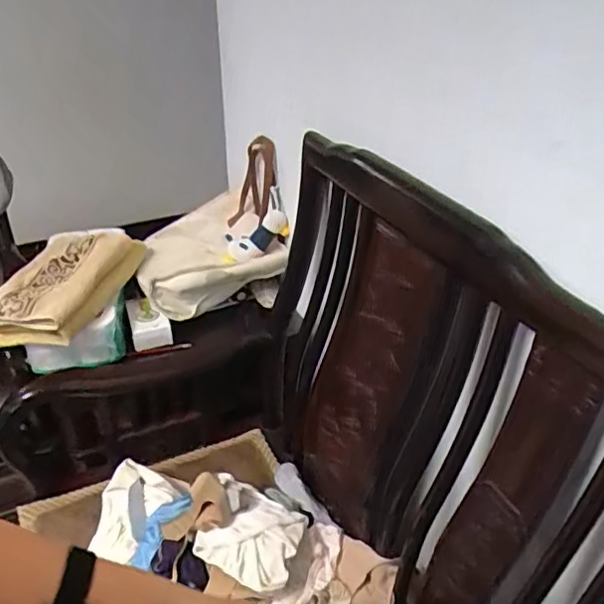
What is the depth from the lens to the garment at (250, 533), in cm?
95.8
